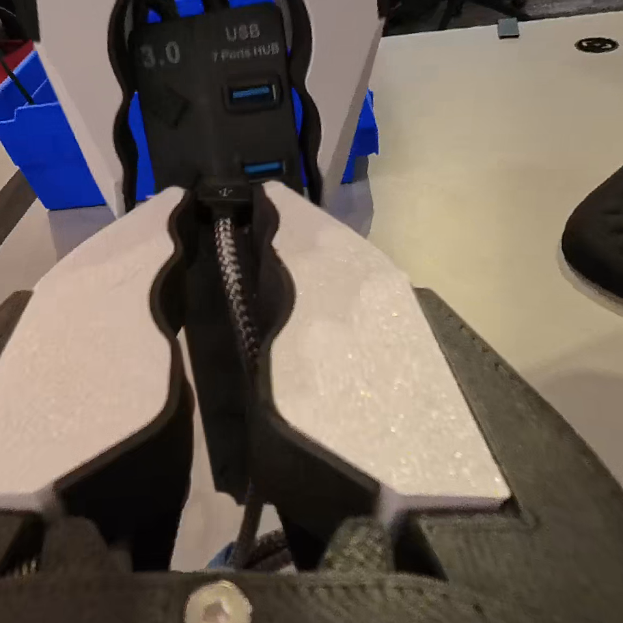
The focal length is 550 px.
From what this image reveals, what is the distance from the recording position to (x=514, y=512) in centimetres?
7.0

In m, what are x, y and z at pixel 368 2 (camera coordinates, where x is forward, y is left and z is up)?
(0.136, -0.013, 0.080)

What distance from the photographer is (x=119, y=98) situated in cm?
13.8

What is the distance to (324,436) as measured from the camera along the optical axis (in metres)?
0.07

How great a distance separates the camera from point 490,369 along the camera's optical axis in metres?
0.09

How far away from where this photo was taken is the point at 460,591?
0.06 metres

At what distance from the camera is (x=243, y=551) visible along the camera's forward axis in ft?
0.47

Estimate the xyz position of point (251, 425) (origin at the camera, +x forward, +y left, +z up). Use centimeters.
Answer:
(8.2, 1.0, -1.6)

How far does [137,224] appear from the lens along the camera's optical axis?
10.4 centimetres

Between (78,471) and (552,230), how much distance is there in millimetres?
369

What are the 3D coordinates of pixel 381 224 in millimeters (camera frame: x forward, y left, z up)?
(398, -44, 65)

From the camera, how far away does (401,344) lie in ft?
0.29

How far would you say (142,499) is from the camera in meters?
0.07
